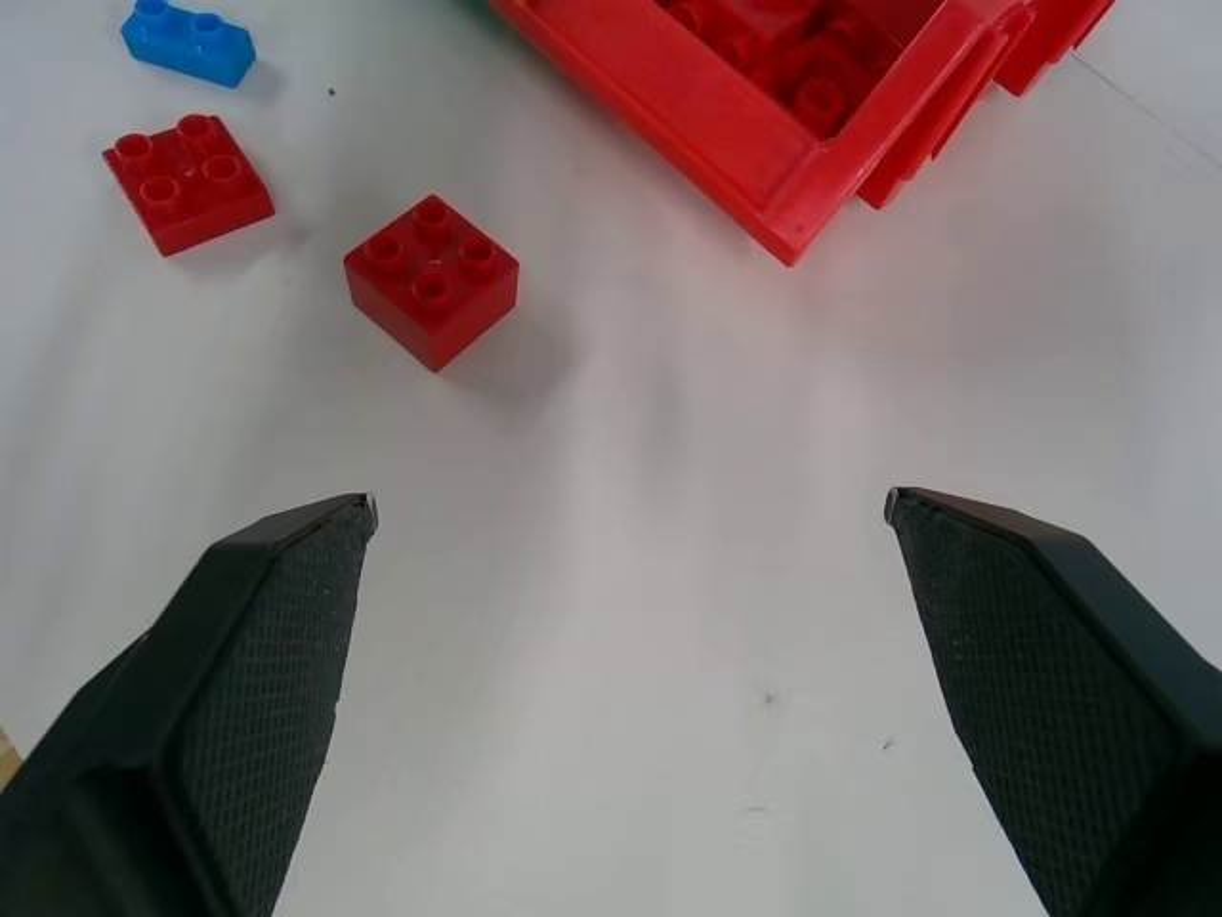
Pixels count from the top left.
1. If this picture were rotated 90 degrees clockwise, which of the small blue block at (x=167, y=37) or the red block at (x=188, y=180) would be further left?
the red block
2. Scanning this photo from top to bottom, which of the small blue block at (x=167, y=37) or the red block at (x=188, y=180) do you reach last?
the red block
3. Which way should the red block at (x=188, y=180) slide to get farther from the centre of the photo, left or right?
left
